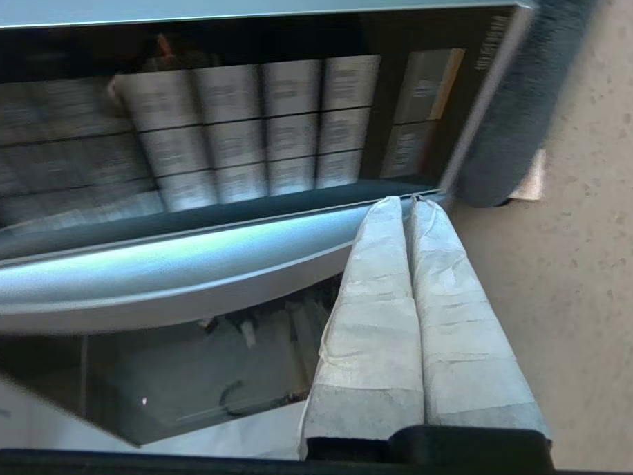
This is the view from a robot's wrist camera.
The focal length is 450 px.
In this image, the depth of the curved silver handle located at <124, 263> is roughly 18.7cm.
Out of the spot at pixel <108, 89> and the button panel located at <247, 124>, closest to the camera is the spot at pixel <108, 89>.
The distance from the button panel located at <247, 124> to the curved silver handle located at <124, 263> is 7.8cm.
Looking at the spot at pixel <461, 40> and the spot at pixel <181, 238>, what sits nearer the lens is the spot at pixel <461, 40>.
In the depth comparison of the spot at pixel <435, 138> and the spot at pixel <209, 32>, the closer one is the spot at pixel <209, 32>.
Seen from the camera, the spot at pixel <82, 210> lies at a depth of 17.2cm.
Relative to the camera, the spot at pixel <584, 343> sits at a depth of 17.6cm.
